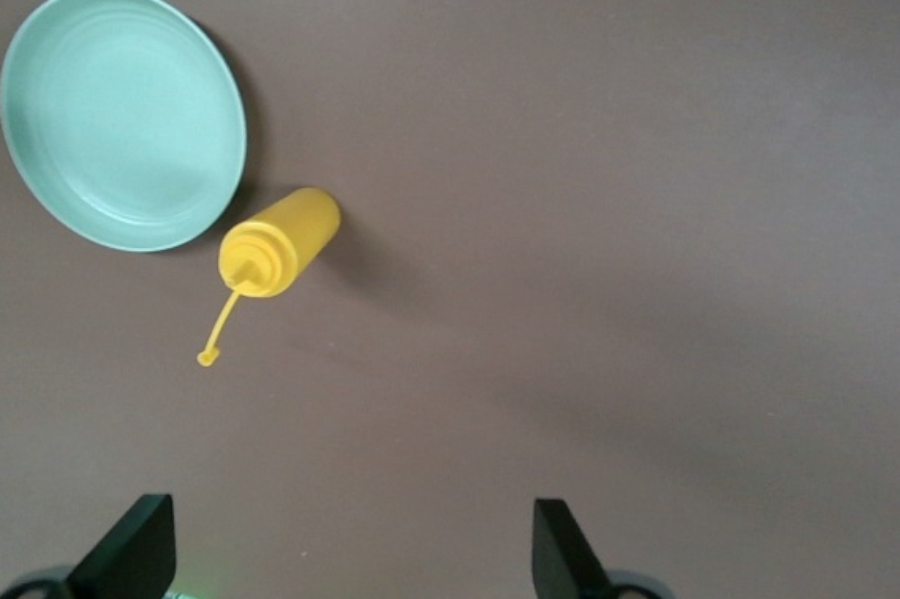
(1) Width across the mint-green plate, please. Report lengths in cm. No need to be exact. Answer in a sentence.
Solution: From the image, the width of the mint-green plate is estimated at 20 cm.
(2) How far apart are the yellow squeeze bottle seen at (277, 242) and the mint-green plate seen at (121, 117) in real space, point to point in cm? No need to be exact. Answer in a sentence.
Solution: A string stretched from the yellow squeeze bottle to the mint-green plate would measure 23 cm.
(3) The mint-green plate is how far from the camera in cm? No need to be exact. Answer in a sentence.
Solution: From the viewpoint of this photo, the mint-green plate is 48 cm away.
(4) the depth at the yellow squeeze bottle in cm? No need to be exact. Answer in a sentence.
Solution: The camera depth at the yellow squeeze bottle is 36 cm.
